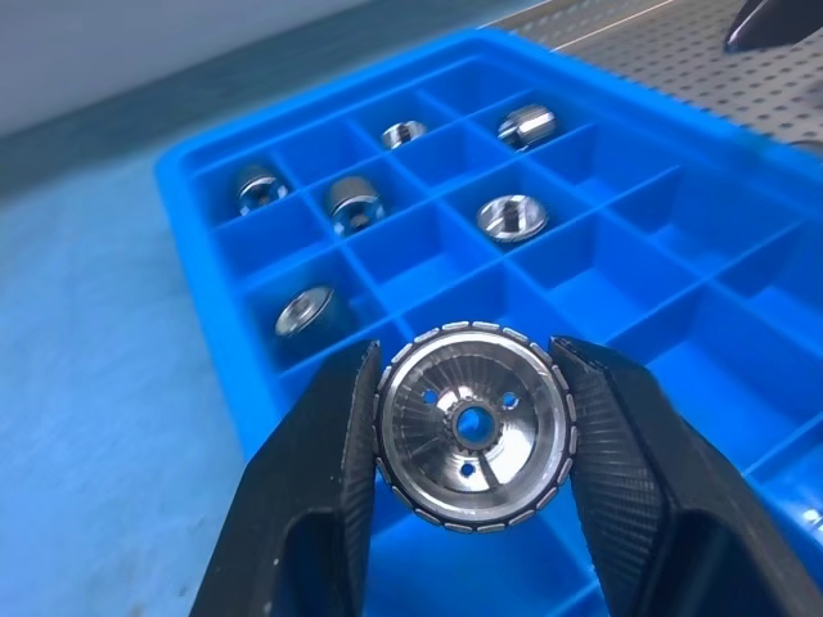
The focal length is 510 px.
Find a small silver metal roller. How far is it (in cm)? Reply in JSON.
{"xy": [355, 206], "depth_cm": 26.6}
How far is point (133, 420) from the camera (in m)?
0.245
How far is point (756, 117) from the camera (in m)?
0.314
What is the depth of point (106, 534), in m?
0.208
